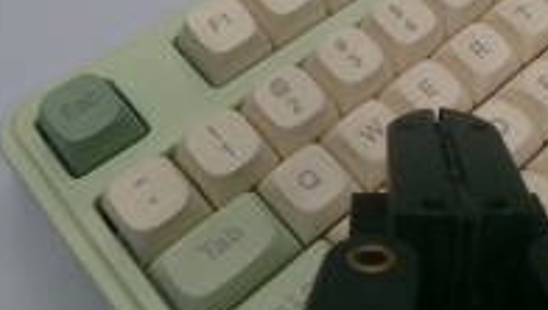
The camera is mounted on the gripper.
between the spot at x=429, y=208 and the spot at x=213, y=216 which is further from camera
spot at x=213, y=216
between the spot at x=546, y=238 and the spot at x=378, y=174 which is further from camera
spot at x=378, y=174
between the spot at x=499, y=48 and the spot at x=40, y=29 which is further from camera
spot at x=40, y=29
